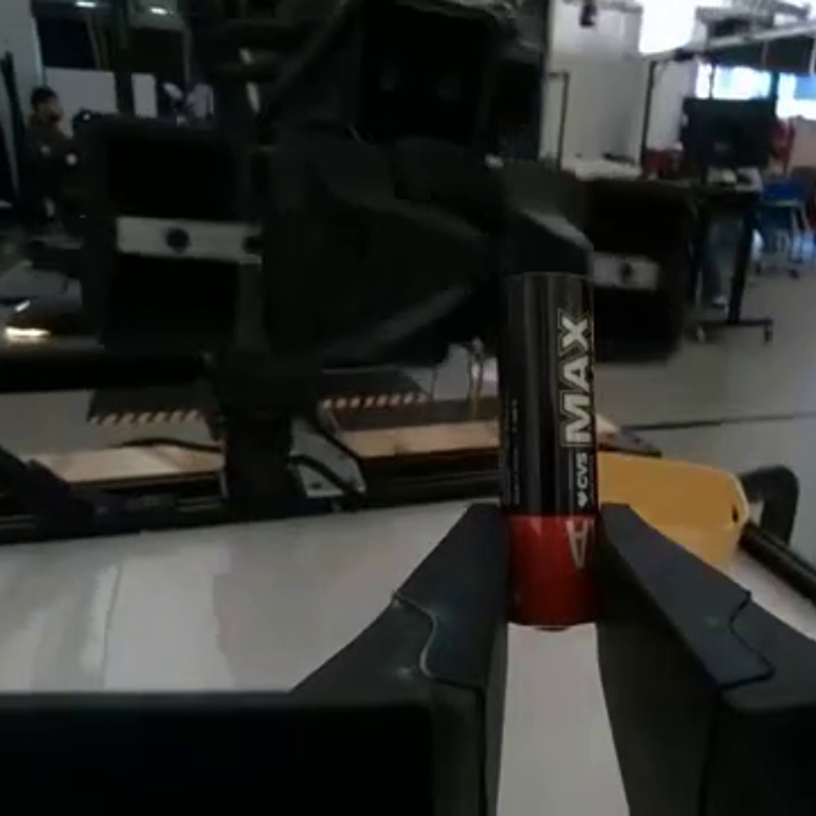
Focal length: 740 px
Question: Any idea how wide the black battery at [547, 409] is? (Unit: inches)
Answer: 0.5 in

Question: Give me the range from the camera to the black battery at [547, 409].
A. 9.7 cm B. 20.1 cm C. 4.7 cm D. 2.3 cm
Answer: A. 9.7 cm

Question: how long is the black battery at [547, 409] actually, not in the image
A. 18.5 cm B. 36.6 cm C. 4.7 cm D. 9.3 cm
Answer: C. 4.7 cm

